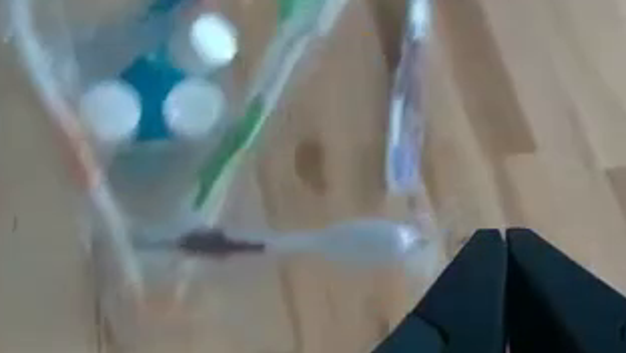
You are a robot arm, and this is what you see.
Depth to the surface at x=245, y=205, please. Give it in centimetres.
36.2 cm
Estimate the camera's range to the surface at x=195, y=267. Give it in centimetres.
34.3 cm
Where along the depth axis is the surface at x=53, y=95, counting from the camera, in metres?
0.263 m
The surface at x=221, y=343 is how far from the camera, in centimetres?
32.8 cm
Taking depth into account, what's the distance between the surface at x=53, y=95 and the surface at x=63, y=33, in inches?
5.7 in
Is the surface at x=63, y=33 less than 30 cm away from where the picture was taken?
No
